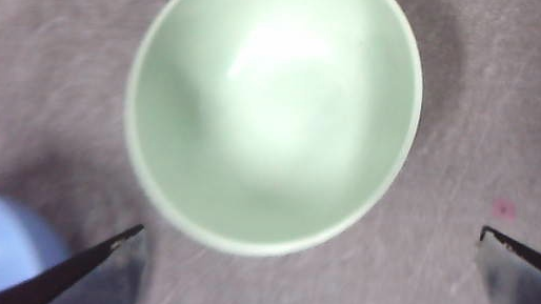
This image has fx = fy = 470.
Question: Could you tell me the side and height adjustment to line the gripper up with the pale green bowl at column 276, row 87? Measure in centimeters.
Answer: left 2.1 cm; up 0.8 cm

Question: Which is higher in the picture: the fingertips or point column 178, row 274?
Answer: the fingertips

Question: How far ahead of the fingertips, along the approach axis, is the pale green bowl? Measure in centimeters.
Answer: roughly 14.2 cm

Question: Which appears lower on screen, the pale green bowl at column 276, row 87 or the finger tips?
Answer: the finger tips

